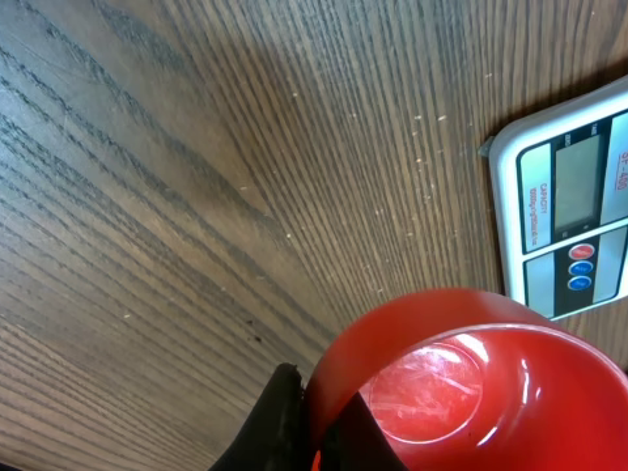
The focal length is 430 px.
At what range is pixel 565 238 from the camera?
211mm

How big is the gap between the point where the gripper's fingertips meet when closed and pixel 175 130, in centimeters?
9.9

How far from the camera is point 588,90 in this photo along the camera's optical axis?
17.9 centimetres

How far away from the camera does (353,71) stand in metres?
0.148

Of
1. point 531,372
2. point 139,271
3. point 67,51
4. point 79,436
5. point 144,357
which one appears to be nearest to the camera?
point 531,372

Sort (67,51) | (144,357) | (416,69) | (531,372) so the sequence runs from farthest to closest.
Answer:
(144,357) → (416,69) → (67,51) → (531,372)

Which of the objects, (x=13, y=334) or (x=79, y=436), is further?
(x=79, y=436)

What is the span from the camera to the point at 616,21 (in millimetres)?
161

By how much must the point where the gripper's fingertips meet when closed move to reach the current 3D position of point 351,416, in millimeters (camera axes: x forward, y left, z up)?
(-27, -6, 5)

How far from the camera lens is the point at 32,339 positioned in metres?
0.189

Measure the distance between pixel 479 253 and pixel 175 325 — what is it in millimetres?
162

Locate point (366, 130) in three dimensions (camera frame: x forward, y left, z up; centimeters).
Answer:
(16.4, -2.1, 4.1)

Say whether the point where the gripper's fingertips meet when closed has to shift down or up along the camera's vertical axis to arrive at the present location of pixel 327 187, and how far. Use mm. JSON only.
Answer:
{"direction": "up", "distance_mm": 54}

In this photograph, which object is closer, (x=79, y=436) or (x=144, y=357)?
(x=144, y=357)

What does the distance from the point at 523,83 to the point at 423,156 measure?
0.158 feet

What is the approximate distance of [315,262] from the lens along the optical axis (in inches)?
7.97

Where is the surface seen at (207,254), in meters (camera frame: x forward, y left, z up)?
(0.184, 0.046, -0.008)

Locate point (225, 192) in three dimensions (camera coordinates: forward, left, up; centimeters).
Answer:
(16.7, 3.4, 1.7)

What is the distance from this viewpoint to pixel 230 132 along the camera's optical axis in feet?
0.498

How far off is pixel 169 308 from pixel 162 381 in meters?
0.058

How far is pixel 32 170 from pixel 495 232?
207 mm

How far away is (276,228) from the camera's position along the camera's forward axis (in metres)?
0.184

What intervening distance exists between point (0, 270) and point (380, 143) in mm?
155

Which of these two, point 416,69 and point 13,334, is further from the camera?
point 13,334

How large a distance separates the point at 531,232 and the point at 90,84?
19.4 centimetres

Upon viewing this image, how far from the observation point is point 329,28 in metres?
0.137

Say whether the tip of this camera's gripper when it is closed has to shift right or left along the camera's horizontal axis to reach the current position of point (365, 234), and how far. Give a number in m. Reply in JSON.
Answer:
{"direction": "right", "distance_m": 0.024}
